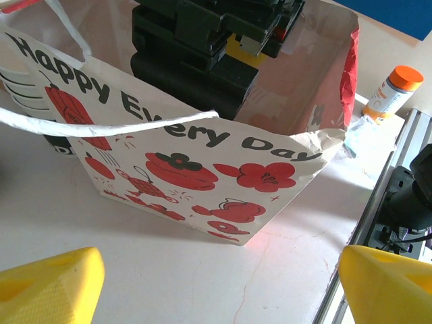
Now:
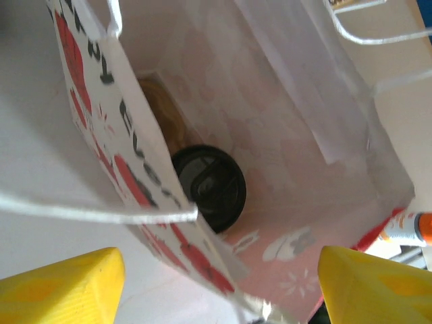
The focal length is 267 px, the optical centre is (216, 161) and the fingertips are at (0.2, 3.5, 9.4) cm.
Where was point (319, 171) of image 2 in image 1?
[293, 68]
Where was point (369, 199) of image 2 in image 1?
[336, 51]
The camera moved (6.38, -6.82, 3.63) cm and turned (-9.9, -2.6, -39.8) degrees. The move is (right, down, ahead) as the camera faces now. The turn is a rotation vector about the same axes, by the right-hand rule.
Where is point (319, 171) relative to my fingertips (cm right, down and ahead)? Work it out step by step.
Same point in image 1: (293, 68)
Lens distortion: small
With the camera's turn undone = (293, 68) rotated by (9.9, 2.6, 39.8) degrees = (371, 97)
Disparity in y = 97 - 171 = -74 px
Pixels from centre = 97 - 161 = -64 px
Depth = (focal length · move down - pixels from centre · move ahead) / disparity = (267 · (-6.82) - (-64) · 3.63) / (-74) = (-1820.94 - (-232.32)) / (-74) = -1588.62 / (-74) = 21.5 cm
Right of the camera = (x - centre x) · depth / focal length = (319 - 216) · 21.5 / 267 = 8.3 cm
Down from the camera = (y - centre y) · depth / focal length = (171 - 161) · 21.5 / 267 = 0.8 cm
Offset = (right, down, depth) - fingertips = (8.3, 0.8, 21.5) - (0.2, 3.5, 9.4) = (8.1, -2.7, 12.1) cm
Between the fingers? no
